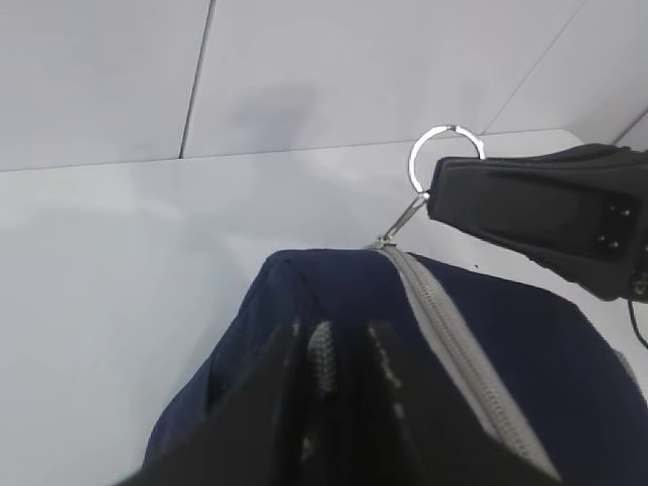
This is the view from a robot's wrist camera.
Let me check the distance from pixel (18, 410) to pixel (180, 386). Give it in cm. Answer in JSON.
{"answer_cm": 8.3}

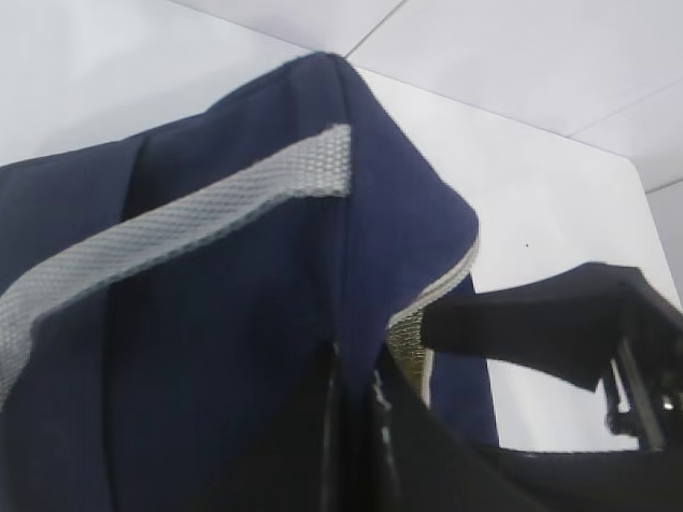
Let me check the distance from pixel (681, 132) to pixel (609, 103). Give it in cm. Answer in JSON.
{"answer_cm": 19.9}

